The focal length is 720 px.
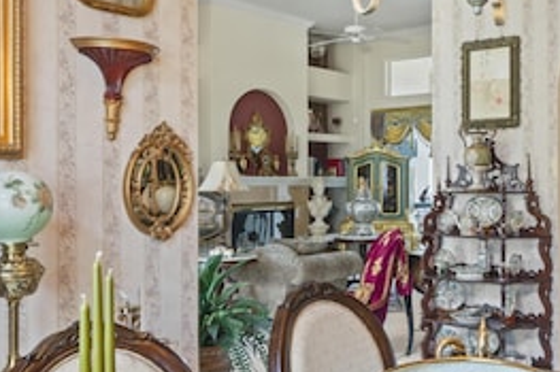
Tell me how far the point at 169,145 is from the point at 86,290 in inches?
24.0

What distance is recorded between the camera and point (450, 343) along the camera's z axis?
162 cm

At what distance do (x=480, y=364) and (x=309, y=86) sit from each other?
29.7 feet

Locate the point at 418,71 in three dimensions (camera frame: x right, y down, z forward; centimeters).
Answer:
(197, -163, 1002)

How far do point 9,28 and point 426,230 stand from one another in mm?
2821

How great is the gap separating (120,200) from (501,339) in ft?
8.71

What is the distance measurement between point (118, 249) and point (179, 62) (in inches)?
30.4

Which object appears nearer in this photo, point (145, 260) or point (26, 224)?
point (26, 224)

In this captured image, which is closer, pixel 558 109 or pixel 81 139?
pixel 81 139

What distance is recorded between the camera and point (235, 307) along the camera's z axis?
3221 millimetres

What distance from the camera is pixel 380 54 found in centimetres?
1062

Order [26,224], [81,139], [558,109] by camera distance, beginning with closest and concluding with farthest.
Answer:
[26,224]
[81,139]
[558,109]

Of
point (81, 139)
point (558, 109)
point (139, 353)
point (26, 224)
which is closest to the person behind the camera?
point (139, 353)

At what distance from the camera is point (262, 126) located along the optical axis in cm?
948

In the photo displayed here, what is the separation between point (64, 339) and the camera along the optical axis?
5.06 ft

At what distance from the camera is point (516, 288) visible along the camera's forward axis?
4.33 m

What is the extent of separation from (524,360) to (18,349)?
302 centimetres

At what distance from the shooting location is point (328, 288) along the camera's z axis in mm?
2141

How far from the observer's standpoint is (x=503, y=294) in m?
4.29

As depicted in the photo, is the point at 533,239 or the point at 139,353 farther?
the point at 533,239

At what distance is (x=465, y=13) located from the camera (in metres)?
4.41

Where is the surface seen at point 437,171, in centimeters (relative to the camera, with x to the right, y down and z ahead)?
(104, -10, 466)

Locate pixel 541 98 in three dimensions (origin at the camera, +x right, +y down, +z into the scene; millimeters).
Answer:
(1563, -523, 4099)
